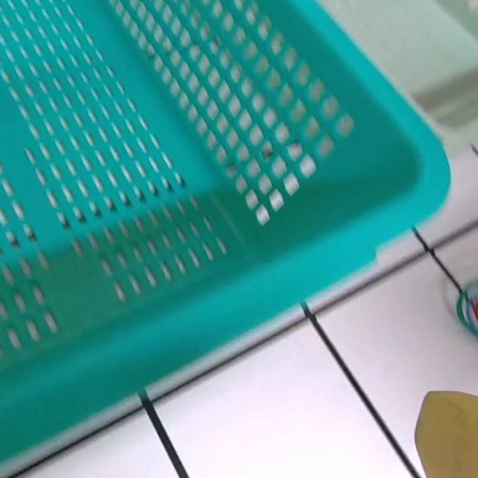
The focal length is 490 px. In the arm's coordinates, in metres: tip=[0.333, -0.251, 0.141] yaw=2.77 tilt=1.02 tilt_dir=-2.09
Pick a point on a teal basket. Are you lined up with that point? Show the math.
Teal basket: pixel (149, 345)
Going straight down, the gripper lands at: (103, 476)
Offset right in the image ~ -0.001 m
Offset up in the image ~ 0.022 m
Image right, in the arm's axes = (cos(yaw), sin(yaw)) = (cos(2.77), sin(2.77)) = (-0.932, 0.363)
Image up, in the arm's axes = (-sin(yaw), cos(yaw)) = (-0.363, -0.932)
Move = offset right * image right + offset up * image up = -0.001 * (-0.932, 0.363) + 0.022 * (-0.363, -0.932) = (-0.007, -0.021) m
New position = tip + move = (0.333, -0.251) + (-0.007, -0.021) = (0.326, -0.272) m
Length of the move = sqrt((-0.007)**2 + (-0.021)**2) = 0.022 m
Lined up (within 0.02 m)? 0.022 >= 0.02, so no
